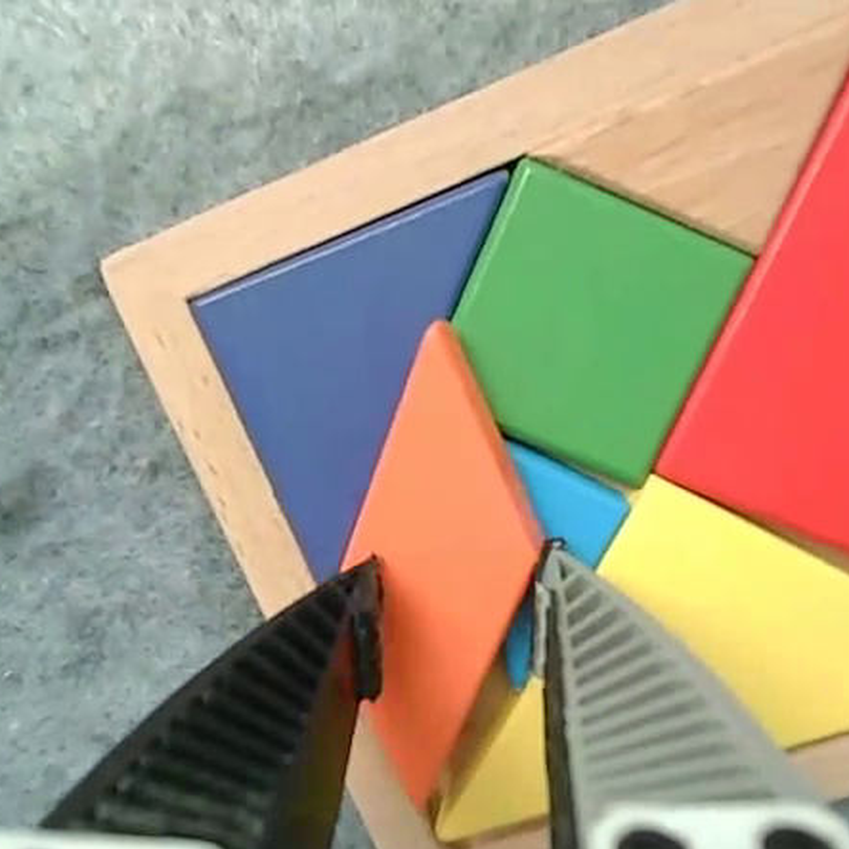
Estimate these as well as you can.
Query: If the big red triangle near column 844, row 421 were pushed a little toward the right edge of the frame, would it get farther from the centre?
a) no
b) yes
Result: b)
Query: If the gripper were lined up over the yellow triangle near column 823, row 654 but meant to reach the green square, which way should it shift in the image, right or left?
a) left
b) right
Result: a)
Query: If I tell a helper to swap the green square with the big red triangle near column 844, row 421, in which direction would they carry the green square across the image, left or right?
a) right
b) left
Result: a)
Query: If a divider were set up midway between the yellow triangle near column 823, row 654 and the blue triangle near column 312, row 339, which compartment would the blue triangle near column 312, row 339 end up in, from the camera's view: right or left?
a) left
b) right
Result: a)
